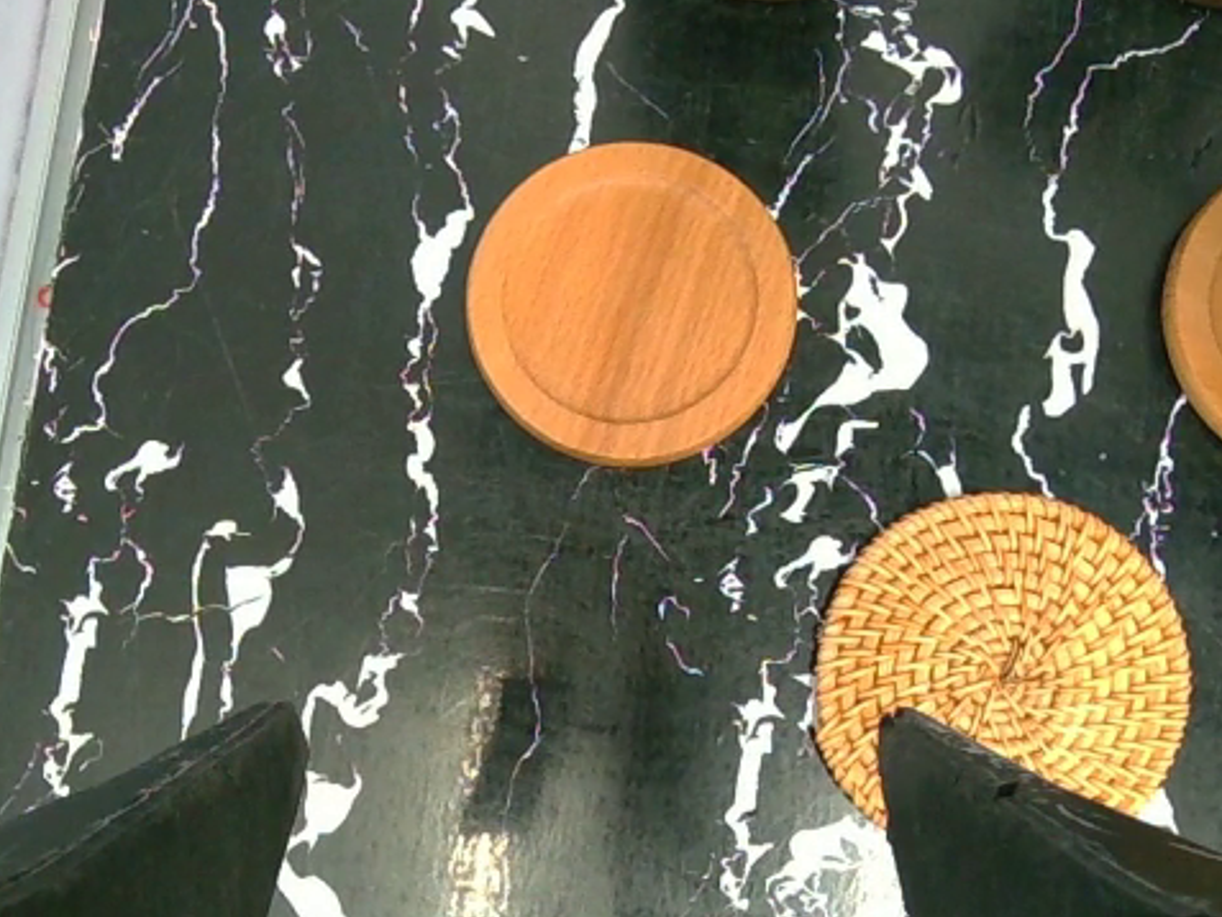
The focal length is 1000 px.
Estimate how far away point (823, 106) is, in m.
0.280
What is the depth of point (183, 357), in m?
0.283
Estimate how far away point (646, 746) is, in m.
0.270
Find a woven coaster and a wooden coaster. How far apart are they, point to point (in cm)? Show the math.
Woven coaster: pixel (1005, 618), depth ≈ 26.1 cm
Wooden coaster: pixel (634, 280), depth ≈ 27.2 cm
Difference in the image plane ≈ 13.4 cm
Depth difference = 27.2 - 26.1 = 1.1 cm
Distance = √(difference in the image plane² + depth difference²) = √(13.4² + 1.1²) = 13.4 cm
